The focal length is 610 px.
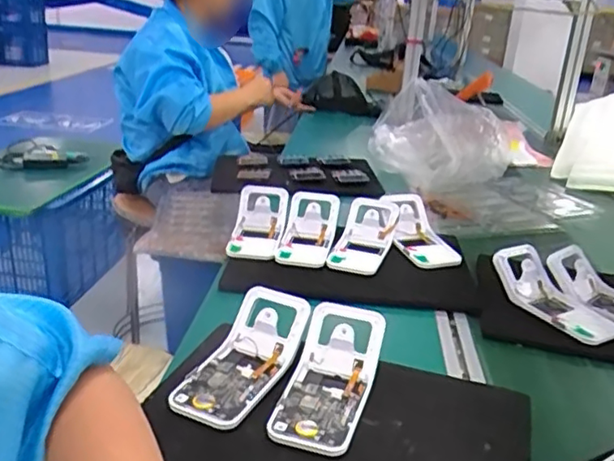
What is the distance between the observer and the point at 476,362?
711 mm

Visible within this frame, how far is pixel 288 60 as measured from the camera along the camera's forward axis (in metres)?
2.497

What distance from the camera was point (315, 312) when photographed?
2.122 feet

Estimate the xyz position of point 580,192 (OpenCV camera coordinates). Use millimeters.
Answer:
(575, -79, 1279)

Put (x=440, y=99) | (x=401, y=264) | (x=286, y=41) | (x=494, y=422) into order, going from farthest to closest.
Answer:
(x=286, y=41) > (x=440, y=99) > (x=401, y=264) > (x=494, y=422)

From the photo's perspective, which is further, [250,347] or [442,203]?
[442,203]

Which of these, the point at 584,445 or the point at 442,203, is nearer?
the point at 584,445

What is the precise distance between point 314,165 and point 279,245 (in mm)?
441

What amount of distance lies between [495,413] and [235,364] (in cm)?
25.6

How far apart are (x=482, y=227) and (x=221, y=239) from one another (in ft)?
1.713

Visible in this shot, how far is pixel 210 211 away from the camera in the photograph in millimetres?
1356

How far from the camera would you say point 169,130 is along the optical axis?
145.0cm

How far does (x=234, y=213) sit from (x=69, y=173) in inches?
46.15

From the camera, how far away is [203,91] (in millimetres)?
1409

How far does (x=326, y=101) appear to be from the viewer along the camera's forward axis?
1.938 metres

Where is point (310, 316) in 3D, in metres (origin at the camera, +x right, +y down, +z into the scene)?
(0.003, 0.090, 0.640)

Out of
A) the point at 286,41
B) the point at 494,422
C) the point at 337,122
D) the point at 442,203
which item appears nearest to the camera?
the point at 494,422

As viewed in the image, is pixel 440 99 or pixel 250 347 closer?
pixel 250 347

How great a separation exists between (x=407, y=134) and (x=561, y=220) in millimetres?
373

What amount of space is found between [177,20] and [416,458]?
1.228 m

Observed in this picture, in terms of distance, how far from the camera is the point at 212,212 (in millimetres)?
1351

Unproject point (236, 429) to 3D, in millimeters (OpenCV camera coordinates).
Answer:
(-62, 176, 537)

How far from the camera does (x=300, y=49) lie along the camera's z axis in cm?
241.3
